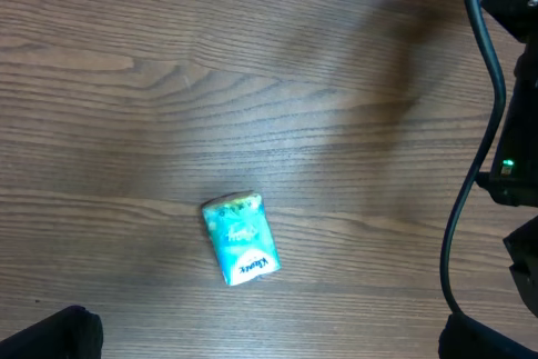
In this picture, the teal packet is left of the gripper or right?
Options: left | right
left
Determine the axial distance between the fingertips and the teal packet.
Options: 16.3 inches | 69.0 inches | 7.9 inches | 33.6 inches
7.9 inches
